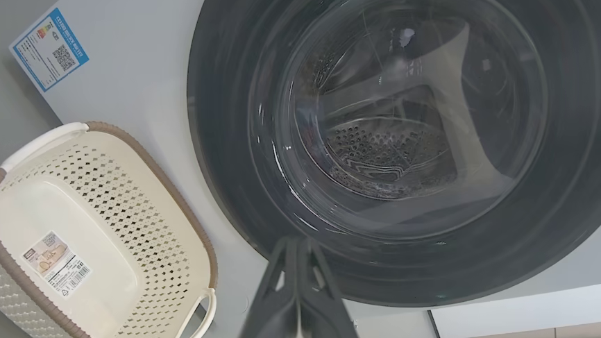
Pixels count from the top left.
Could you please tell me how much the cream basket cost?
I'm afraid I can't tell what the basket cost from this photo.
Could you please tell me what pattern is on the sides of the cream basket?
Rows of small diamond-shaped holes
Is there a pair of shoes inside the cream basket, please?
No, there isn't
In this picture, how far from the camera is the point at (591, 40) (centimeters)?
29.2 centimeters
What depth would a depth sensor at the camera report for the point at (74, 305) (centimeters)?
39.4 centimeters
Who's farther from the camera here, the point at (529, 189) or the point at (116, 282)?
the point at (116, 282)
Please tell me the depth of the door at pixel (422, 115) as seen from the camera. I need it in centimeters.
38.8 centimeters
